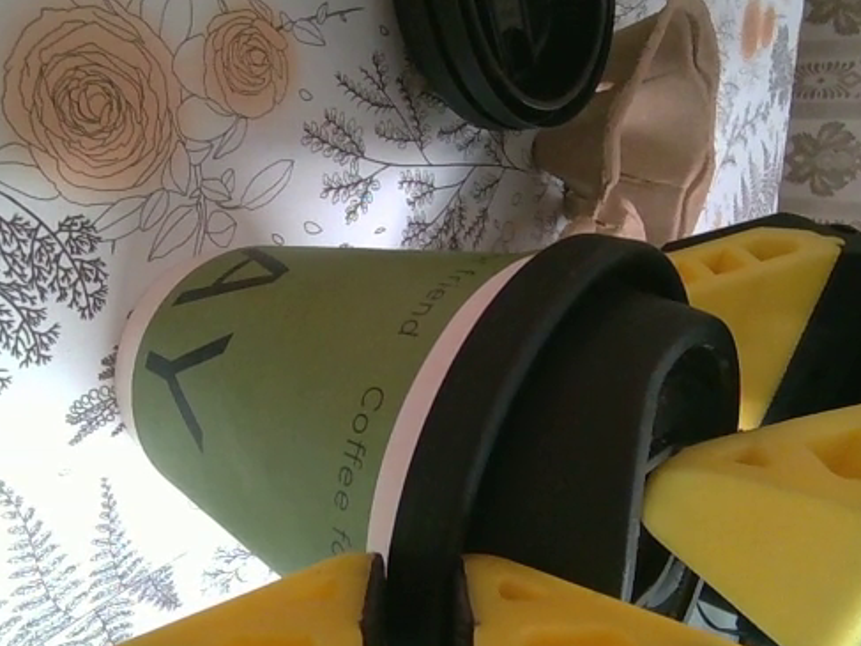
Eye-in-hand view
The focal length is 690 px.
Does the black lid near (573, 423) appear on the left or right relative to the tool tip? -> right
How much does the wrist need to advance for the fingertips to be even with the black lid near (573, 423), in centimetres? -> 0.6
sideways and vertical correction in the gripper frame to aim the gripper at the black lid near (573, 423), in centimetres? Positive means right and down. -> (2.0, -2.2)
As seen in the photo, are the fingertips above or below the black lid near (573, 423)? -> below
